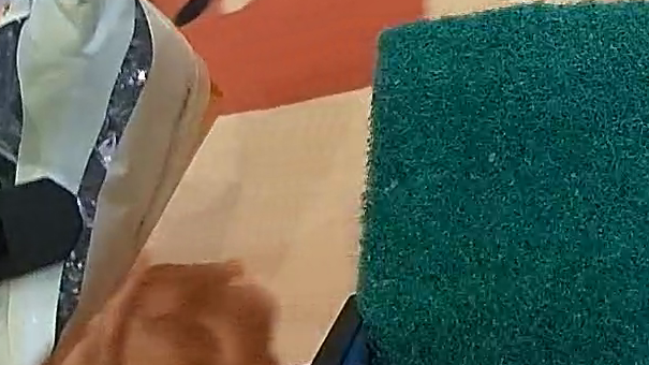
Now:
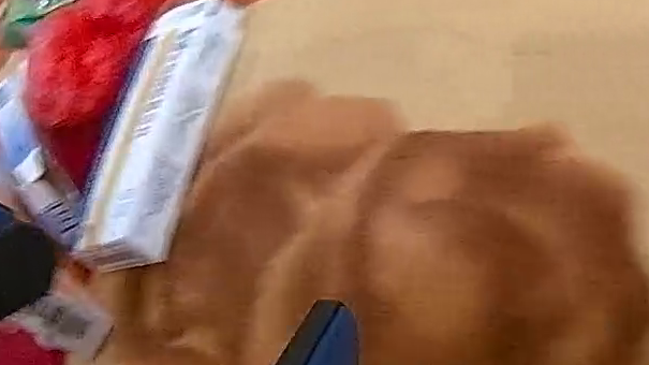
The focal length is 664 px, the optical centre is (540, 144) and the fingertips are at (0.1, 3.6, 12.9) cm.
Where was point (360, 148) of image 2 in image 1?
[124, 276]
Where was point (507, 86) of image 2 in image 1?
[218, 229]
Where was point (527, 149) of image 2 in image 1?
[219, 278]
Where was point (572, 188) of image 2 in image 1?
[240, 306]
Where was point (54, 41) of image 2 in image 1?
out of view
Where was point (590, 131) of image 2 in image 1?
[259, 264]
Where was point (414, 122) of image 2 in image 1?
[158, 257]
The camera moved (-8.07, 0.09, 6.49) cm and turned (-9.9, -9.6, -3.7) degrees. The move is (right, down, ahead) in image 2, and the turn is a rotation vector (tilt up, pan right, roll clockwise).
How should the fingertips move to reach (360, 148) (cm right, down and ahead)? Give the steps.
Match in image 1: (124, 276)
Lens distortion: too large to triangulate
Estimated depth ≈ 20.8 cm
Right of the camera ≈ -5.8 cm
Down from the camera ≈ 0.1 cm
From the fingertips = (right, down, depth) - fingertips = (-5.8, 0.1, 20.8) - (0.1, 3.6, 12.9) = (-5.9, -3.5, 7.9) cm
Between the fingers? no
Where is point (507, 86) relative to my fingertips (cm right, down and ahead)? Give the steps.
Match in image 1: (218, 229)
Lens distortion: too large to triangulate
Estimated depth ≈ 20.2 cm
Right of the camera = (x - centre x) * depth / focal length = (507 - 540) * 20.2 / 664 = -1.0 cm
Down from the camera = (y - centre y) * depth / focal length = (86 - 144) * 20.2 / 664 = -1.8 cm
From the fingertips = (right, down, depth) - fingertips = (-1.0, -1.8, 20.2) - (0.1, 3.6, 12.9) = (-1.1, -5.4, 7.3) cm
Between the fingers? no
